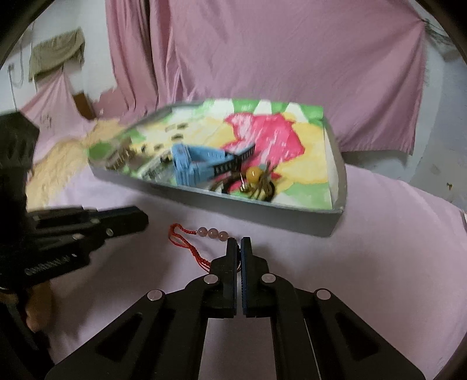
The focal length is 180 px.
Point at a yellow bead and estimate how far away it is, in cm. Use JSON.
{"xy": [253, 172], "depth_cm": 17.1}
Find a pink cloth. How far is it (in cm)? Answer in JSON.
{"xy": [376, 238], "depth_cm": 13.6}
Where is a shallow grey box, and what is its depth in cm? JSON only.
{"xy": [312, 222], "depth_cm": 13.2}
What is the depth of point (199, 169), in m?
0.175
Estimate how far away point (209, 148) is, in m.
0.206
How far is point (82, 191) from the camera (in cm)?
21.2
